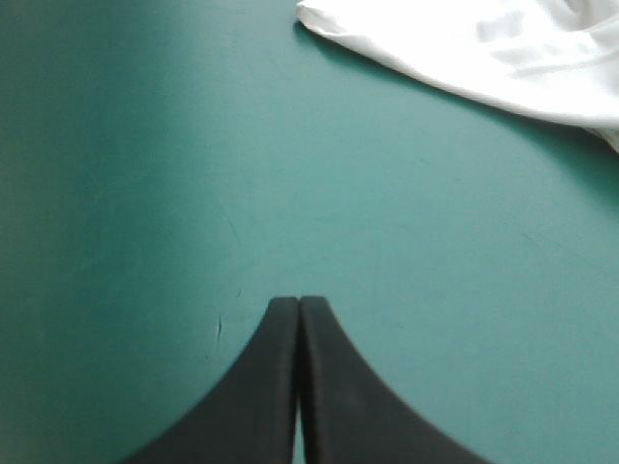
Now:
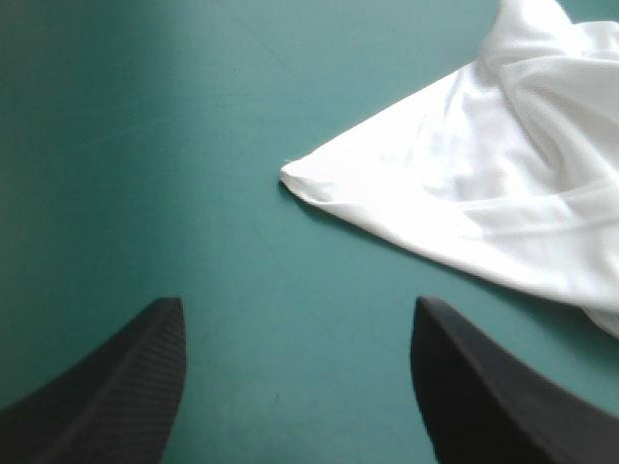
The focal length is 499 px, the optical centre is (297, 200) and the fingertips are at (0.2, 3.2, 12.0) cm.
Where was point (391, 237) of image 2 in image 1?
[406, 69]
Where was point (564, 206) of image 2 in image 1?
[589, 39]
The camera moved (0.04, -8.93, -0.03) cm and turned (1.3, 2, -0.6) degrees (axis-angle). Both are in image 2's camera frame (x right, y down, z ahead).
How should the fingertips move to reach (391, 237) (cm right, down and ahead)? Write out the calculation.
Same point in image 1: (406, 69)
Lens distortion: small
Corrected for the turn = (406, 69) rotated by (-1.3, -2, 0.6) degrees = (389, 83)
Shift in y = 83 - 237 = -154 px
Pixels from centre = 83 - 200 = -117 px
Depth = (focal length * move down - pixels from centre * move ahead) / shift = (499 * (-8.93) - (-117) * (-0.03)) / (-154) = (-4456.07 - 3.51) / (-154) = -4459.58 / (-154) = 29.0 cm
Right of the camera = (x - centre x) * depth / focal length = (391 - 297) * 29.0 / 499 = 5.5 cm
Down from the camera = (y - centre y) * depth / focal length = (237 - 200) * 29.0 / 499 = 2.2 cm
Offset = (right, down, depth) - fingertips = (5.5, 2.2, 29.0) - (0.2, 3.2, 12.0) = (5.3, -1.0, 17.0) cm
If I closed now, would that point be between the fingertips? no
